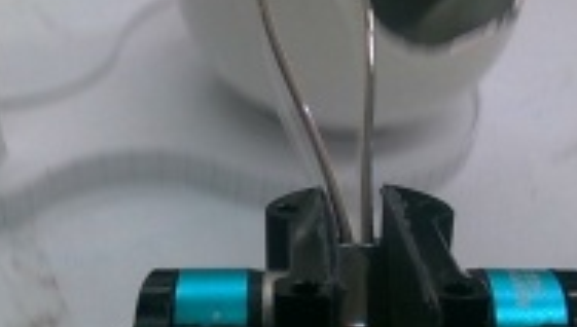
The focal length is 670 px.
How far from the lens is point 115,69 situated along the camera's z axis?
29.5 centimetres

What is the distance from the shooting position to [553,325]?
3.00 inches

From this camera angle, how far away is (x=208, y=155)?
25.6 cm

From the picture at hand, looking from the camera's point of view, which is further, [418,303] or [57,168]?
[57,168]

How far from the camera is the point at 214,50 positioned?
25.2 cm

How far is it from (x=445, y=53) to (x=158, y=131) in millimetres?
111

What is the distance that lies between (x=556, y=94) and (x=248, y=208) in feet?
0.638

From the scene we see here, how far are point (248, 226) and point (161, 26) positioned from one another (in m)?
0.129

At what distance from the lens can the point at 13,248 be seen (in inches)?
8.79

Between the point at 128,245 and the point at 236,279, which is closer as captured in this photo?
the point at 236,279

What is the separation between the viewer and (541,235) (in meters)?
0.268

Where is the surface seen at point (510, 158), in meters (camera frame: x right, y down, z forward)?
(0.101, -0.002, 0.306)

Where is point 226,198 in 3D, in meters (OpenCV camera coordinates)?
(-0.024, 0.014, 0.257)

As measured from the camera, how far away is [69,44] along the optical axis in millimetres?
314

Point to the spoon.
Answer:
(313, 10)

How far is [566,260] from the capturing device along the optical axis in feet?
0.846

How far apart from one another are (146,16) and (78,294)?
0.166 m

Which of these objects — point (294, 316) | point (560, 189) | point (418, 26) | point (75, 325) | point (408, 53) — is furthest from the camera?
point (560, 189)
